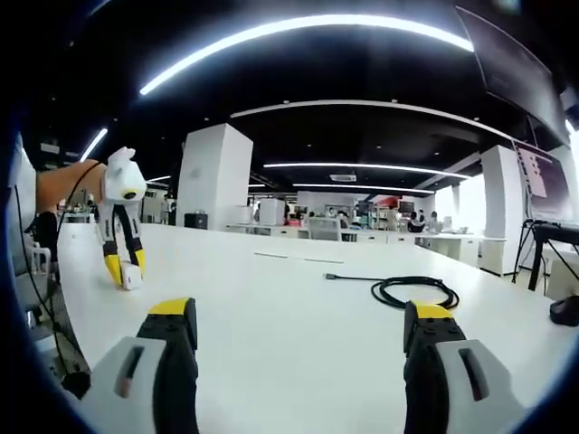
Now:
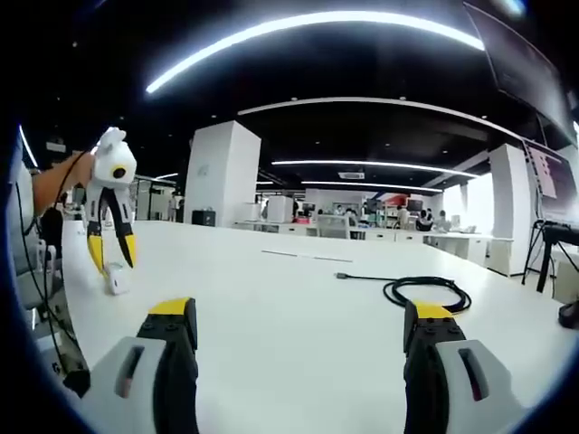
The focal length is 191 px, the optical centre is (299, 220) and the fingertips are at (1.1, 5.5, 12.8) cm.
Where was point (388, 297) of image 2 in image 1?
[376, 296]
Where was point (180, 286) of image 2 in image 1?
[178, 286]
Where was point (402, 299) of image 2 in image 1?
[390, 299]
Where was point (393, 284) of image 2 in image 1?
[381, 284]
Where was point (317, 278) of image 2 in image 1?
[308, 280]
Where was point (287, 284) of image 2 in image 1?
[278, 285]
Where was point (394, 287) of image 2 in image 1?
[382, 287]
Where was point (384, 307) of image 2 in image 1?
[373, 307]
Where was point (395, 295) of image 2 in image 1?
[383, 294]
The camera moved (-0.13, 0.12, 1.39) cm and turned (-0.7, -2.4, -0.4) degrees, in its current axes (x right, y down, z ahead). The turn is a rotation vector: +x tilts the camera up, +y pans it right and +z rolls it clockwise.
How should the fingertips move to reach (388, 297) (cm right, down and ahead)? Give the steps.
Same point in image 1: (376, 296)
Lens distortion: too large to triangulate
Estimated depth ≈ 26.2 cm
Right of the camera ≈ 14.1 cm
Down from the camera ≈ 12.3 cm
From the fingertips = (right, down, depth) − fingertips = (14.1, 12.3, 26.2) − (1.1, 5.5, 12.8) = (13.0, 6.8, 13.4) cm
Between the fingers? no
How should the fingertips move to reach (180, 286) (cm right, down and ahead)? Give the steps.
Same point in image 1: (178, 286)
Lens distortion: too large to triangulate
Estimated depth ≈ 25.7 cm
Right of the camera ≈ -19.8 cm
Down from the camera ≈ 10.9 cm
From the fingertips = (right, down, depth) − fingertips = (-19.8, 10.9, 25.7) − (1.1, 5.5, 12.8) = (-20.9, 5.4, 12.9) cm
Between the fingers? no
